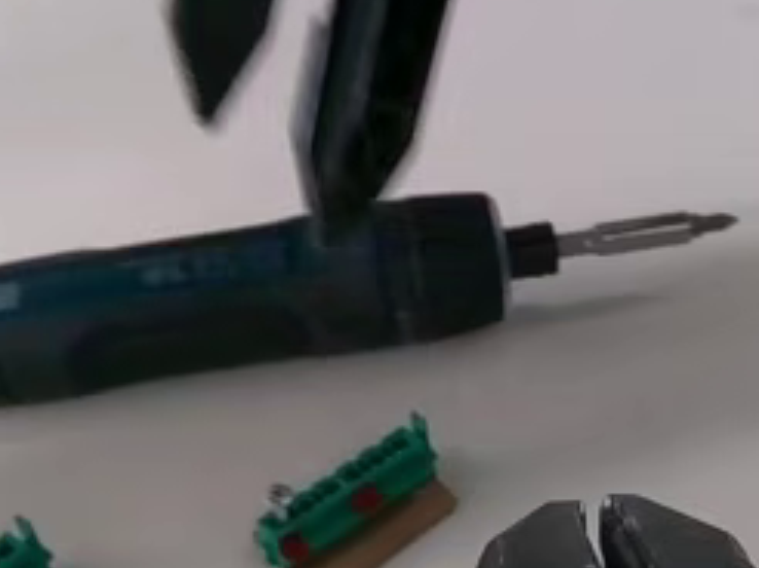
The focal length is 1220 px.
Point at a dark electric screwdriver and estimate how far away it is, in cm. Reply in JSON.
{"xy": [81, 322], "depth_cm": 31.8}
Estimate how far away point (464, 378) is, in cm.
33.7
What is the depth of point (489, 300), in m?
0.328
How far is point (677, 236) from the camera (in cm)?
36.6
